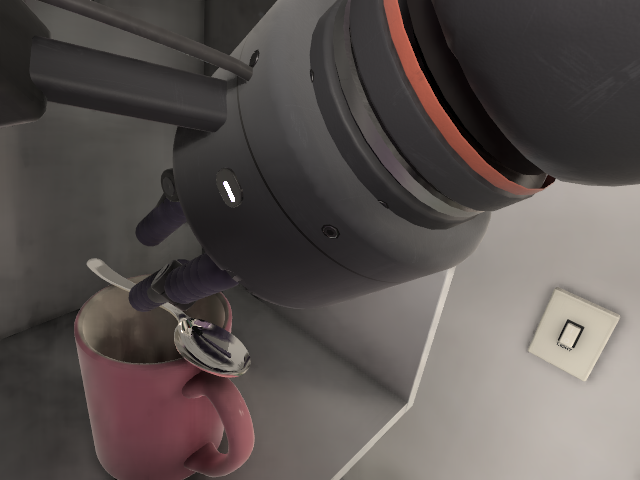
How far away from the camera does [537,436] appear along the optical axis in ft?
2.39

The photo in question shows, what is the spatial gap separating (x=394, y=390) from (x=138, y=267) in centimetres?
24.2

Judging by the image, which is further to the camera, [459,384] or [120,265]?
[459,384]

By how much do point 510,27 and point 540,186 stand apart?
0.178 feet

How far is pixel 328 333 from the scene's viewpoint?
0.39 metres

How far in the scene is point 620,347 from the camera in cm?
61.3

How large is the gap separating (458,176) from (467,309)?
2.261ft

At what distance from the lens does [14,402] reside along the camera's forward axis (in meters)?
0.31

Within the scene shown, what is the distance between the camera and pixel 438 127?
0.09m

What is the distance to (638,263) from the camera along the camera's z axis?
572mm

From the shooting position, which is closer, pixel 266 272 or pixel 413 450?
pixel 266 272

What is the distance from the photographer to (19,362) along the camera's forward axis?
1.119 feet

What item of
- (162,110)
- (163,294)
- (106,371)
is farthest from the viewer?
(106,371)

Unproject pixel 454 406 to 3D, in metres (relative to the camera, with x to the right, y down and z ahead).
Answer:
(0.227, 0.281, 0.817)

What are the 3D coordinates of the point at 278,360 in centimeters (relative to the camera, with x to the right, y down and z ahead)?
(-3.2, 9.3, 37.5)

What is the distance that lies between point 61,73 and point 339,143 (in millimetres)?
59

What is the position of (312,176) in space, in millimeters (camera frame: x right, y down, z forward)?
(-2, -13, 99)

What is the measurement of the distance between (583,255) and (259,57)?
614mm

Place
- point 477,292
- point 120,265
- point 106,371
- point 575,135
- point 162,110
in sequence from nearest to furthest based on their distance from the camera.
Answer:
point 575,135
point 162,110
point 106,371
point 120,265
point 477,292

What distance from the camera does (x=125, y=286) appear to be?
10.60 inches

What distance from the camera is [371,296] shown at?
1.138 ft

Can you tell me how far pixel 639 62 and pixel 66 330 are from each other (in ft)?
1.32

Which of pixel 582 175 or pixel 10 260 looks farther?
pixel 10 260
